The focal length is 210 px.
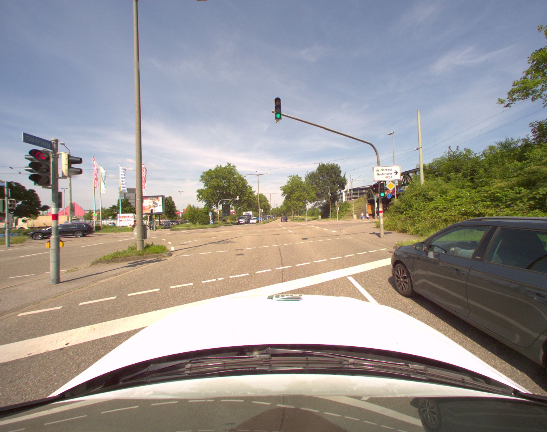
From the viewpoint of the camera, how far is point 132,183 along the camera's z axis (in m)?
7.98

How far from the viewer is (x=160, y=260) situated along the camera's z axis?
310 inches

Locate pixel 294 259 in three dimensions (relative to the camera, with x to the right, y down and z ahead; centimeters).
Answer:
(71, 143, 723)

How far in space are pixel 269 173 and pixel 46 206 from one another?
41.1m

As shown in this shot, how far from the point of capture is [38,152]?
509 centimetres

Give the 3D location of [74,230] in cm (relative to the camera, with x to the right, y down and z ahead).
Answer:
(-1995, 141, 2247)

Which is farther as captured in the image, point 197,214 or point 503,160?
point 197,214

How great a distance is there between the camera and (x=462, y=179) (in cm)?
1685

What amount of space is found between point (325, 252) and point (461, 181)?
14.7 metres

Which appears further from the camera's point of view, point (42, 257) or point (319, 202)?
point (319, 202)

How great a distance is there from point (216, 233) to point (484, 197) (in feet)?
61.8

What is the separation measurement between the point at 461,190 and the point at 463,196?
1.88 meters

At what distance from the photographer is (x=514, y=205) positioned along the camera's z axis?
27.4 feet

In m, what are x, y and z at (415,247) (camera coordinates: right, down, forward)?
(2.22, 0.49, 3.27)

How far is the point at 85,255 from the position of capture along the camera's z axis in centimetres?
986

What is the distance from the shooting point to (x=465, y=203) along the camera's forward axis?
10.9 m

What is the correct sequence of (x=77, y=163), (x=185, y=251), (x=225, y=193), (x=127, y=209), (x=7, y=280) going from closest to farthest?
(x=77, y=163) < (x=7, y=280) < (x=185, y=251) < (x=225, y=193) < (x=127, y=209)

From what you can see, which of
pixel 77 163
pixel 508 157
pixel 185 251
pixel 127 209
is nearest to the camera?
pixel 77 163

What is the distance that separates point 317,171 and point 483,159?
166 ft

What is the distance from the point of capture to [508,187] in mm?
9365

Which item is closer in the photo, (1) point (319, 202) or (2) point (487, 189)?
(2) point (487, 189)

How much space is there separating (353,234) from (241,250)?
890 centimetres

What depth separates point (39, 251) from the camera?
12337 mm
